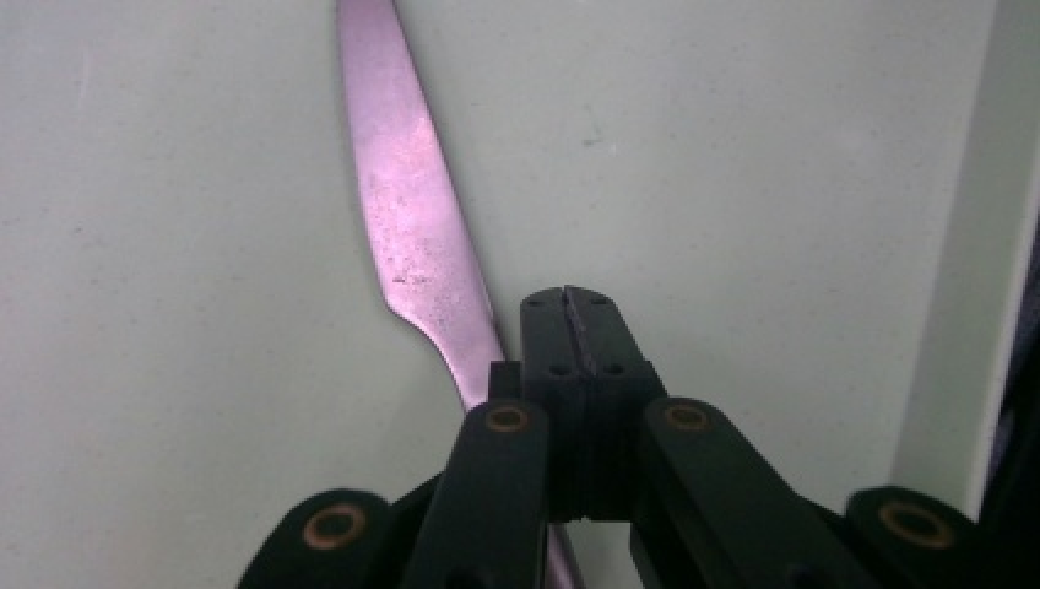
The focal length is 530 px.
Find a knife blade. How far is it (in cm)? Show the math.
Location: (408, 222)
Opposite edges: (363, 217), (452, 189)
Size in pixels = √((452 − 363)² + (217 − 189)²) = 93 px
Actual size ≈ 2.1 cm
Distance = focal length × actual size / size in pixels = 530 × 2.1 / 93 = 12.0 cm
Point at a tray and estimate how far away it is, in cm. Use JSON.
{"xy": [764, 185], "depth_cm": 12.2}
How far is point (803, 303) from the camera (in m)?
0.117
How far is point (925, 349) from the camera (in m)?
0.114
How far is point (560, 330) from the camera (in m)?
0.087
